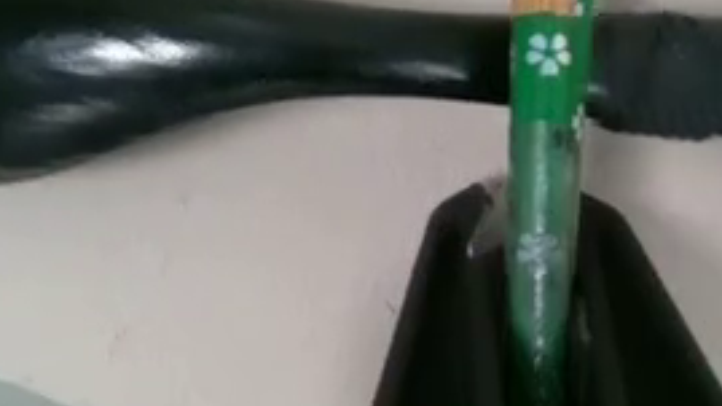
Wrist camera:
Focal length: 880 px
The range from the camera to the spot at pixel column 476, row 98 is 11.2 centimeters.
The distance between the lens and the black spoon seen at column 95, row 41 is 11.5 centimeters.
Of the spot at pixel column 41, row 65 and the spot at pixel column 232, row 122, the shallower in depth is the spot at pixel column 41, row 65.
A straight line from the black spoon seen at column 95, row 41 to the spot at pixel column 170, row 286 would be 4.3 centimeters long.
Between the spot at pixel column 170, row 286 and the spot at pixel column 637, row 125, the one more in the foreground is the spot at pixel column 637, row 125.
From the lens, the spot at pixel column 433, row 283 is about 10.1 centimeters away.
